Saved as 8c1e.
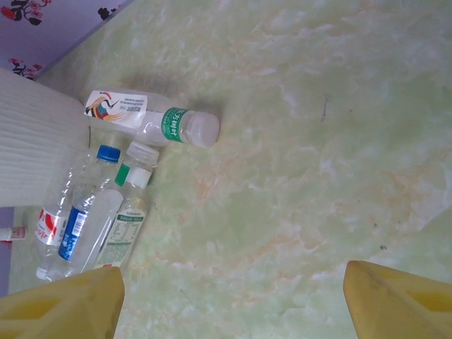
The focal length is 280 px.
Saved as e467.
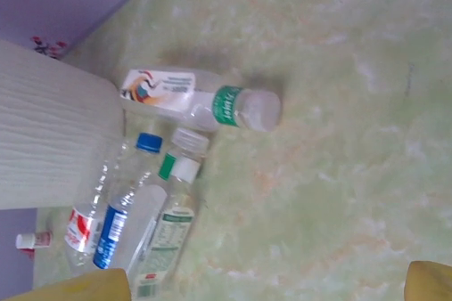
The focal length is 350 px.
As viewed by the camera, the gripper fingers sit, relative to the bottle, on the right.
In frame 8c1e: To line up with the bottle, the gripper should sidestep left.
